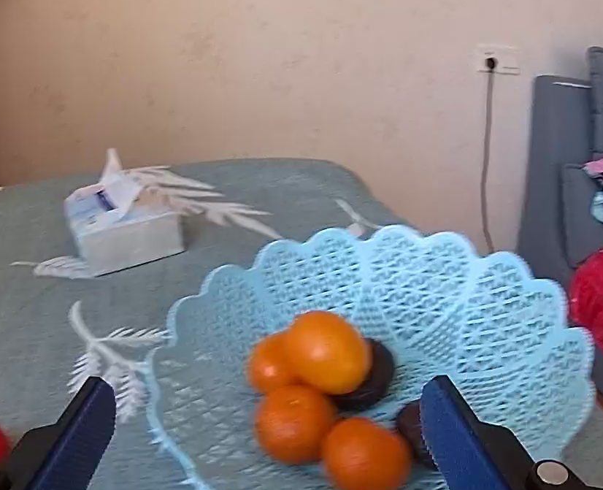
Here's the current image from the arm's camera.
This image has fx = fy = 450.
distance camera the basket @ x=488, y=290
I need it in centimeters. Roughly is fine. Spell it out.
twenty-six centimetres
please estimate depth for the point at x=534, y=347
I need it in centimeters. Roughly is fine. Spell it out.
twenty-two centimetres
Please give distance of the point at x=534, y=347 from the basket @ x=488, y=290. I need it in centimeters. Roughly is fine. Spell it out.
five centimetres
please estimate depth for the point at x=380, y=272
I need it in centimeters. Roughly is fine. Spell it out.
thirty centimetres
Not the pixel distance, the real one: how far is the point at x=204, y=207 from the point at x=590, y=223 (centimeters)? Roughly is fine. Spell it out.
one hundred twenty-five centimetres
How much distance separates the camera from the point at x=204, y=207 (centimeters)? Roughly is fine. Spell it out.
fifty-one centimetres
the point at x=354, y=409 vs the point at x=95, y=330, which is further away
the point at x=95, y=330
